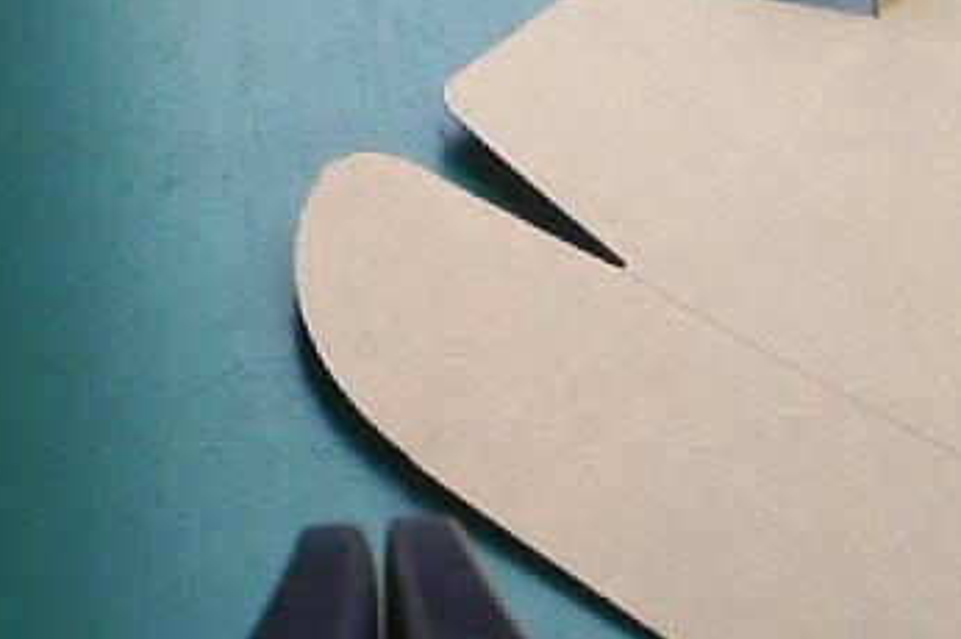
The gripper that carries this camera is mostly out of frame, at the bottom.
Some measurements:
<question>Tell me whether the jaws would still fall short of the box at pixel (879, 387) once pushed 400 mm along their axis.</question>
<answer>no</answer>
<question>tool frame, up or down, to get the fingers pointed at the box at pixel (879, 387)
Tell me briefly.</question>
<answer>Shift down.</answer>
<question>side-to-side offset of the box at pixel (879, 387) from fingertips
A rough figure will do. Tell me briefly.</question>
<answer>146 mm to the right, roughly.</answer>
